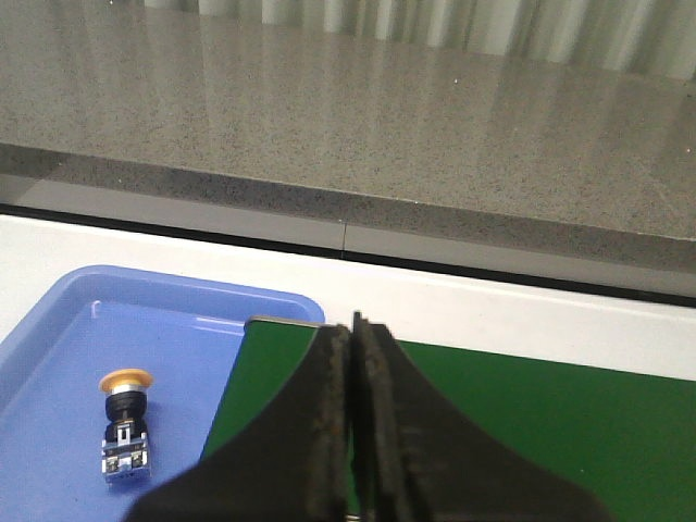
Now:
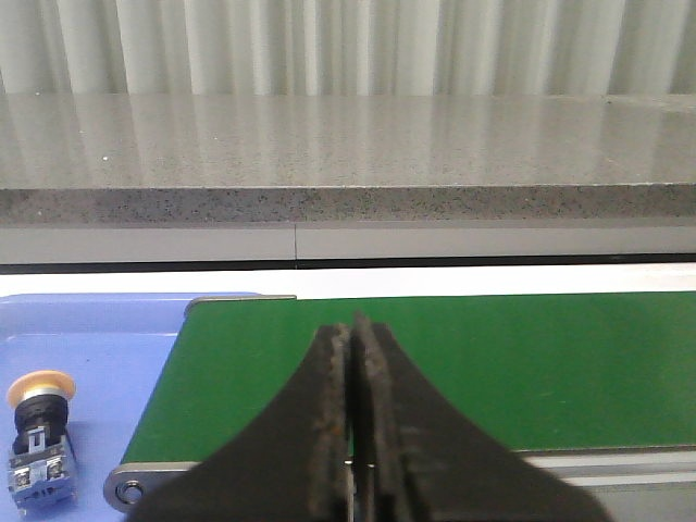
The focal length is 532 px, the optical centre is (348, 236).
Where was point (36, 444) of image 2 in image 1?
[123, 437]
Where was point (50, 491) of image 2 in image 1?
[132, 474]
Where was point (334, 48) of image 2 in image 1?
out of view
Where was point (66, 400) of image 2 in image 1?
[145, 394]
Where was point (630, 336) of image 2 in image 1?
[622, 425]
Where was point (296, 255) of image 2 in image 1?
[343, 246]
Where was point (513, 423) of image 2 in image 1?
hidden
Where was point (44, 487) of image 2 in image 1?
[127, 473]
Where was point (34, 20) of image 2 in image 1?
out of view
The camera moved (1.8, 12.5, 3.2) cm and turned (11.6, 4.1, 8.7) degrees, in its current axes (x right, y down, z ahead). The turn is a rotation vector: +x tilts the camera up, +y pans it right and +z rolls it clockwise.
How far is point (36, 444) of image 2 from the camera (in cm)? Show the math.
In image 1: (123, 437)
Lens distortion: small
Corrected for the turn = (123, 437) rotated by (-11.6, -4.1, -8.7) degrees = (95, 624)
Disparity in y = 624 - 444 = 180 px
Pixels from centre = 624 - 236 = 388 px
Depth = (focal length * move down - pixels from centre * move ahead) / disparity = (532 * 12.5 - 388 * 3.2) / 180 = (6650 - 1241.6) / 180 = 5408.4 / 180 = 30.0 cm
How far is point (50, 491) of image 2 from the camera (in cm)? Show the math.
In image 1: (132, 474)
Lens distortion: small
Corrected for the turn = (132, 474) rotated by (-11.6, -4.1, -8.7) degrees = (108, 669)
Disparity in y = 669 - 491 = 178 px
Pixels from centre = 669 - 236 = 433 px
Depth = (focal length * move down - pixels from centre * move ahead) / disparity = (532 * 12.5 - 433 * 3.2) / 178 = (6650 - 1385.6) / 178 = 5264.4 / 178 = 29.6 cm
